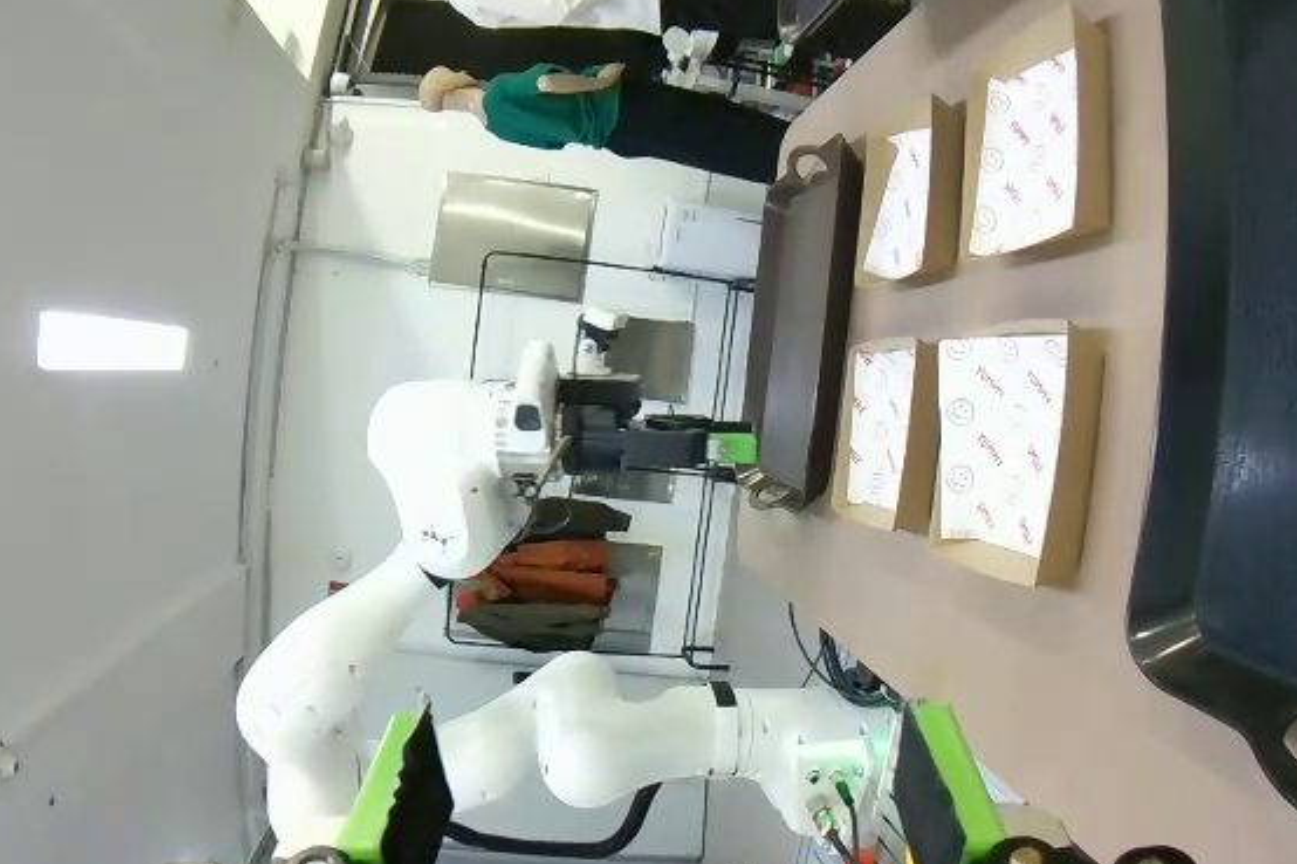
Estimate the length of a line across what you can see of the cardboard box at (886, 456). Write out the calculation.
Real size ≈ 14.7 cm
Opposite edges: (878, 527), (900, 341)
Size in pixels = √((900 - 878)² + (527 - 341)²) = 187 px
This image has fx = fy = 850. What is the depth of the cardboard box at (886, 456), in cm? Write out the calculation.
Distance from the camera = focal length × real size / size in pixels = 850 × 14.7 / 187 = 66.8 cm
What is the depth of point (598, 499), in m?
4.152
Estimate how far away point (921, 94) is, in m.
0.664
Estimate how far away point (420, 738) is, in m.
0.124
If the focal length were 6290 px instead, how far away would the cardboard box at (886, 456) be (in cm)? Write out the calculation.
Distance from the camera = focal length × real size / size in pixels = 6290 × 14.7 / 187 = 494.5 cm
